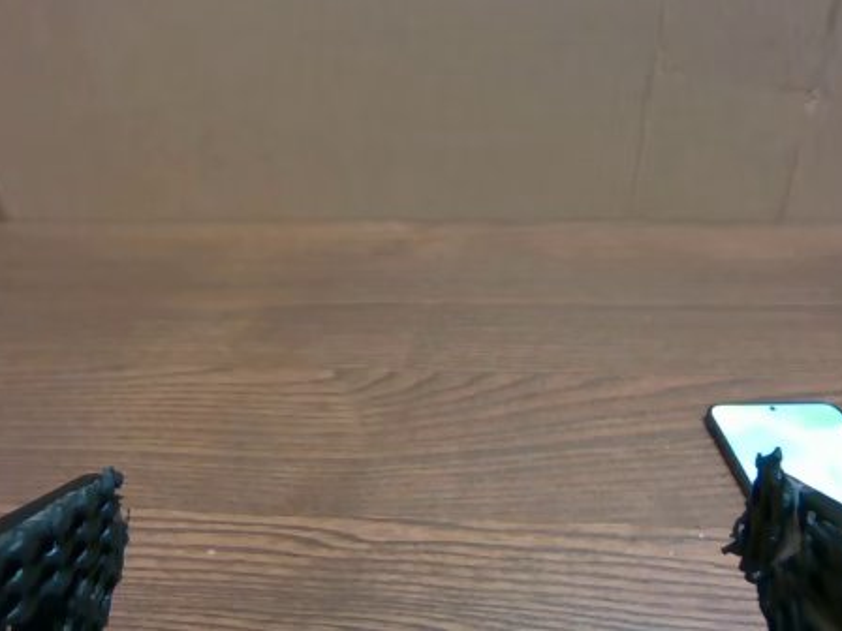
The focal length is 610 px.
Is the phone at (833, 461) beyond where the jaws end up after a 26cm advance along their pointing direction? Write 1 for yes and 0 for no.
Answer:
0
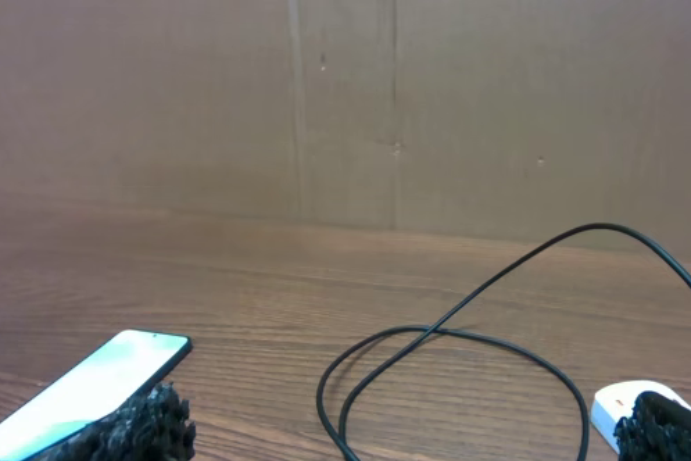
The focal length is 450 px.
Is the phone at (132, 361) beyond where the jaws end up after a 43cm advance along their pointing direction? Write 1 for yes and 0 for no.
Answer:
0
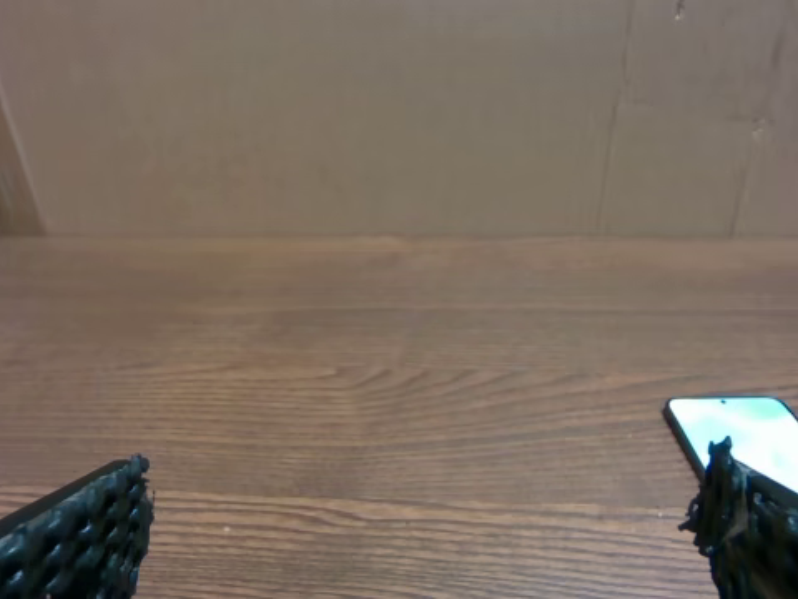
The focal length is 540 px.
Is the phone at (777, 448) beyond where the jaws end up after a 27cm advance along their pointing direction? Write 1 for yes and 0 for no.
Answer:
0
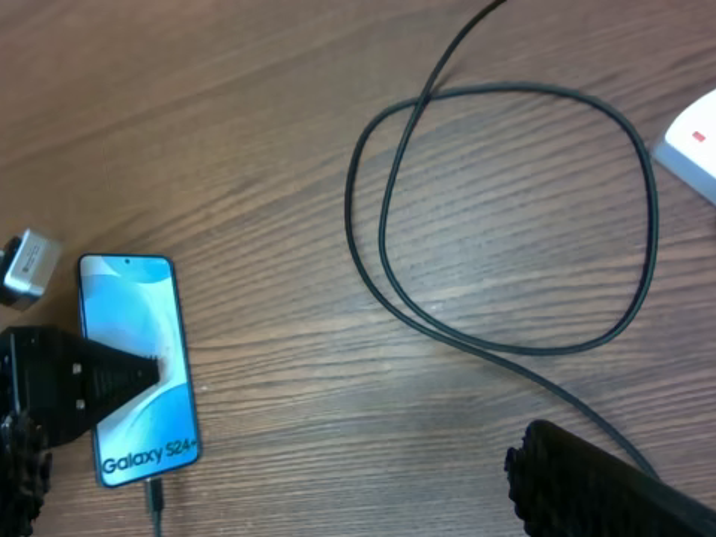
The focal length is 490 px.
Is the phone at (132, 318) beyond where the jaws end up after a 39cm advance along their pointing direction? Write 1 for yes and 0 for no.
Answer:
0
